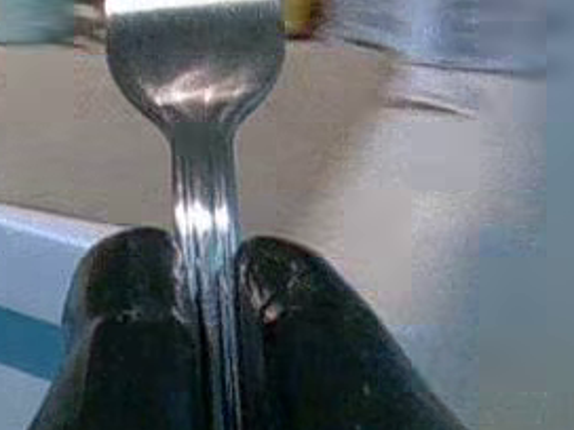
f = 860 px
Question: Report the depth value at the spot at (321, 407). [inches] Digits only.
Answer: 2.6

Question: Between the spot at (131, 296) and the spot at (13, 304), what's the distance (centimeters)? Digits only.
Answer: 23.0

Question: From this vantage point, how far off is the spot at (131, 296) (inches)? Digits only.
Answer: 3.1

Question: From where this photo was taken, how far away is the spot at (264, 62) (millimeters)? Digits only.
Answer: 118

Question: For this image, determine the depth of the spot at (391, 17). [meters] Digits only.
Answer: 0.570

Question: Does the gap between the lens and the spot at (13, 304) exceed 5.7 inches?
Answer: yes

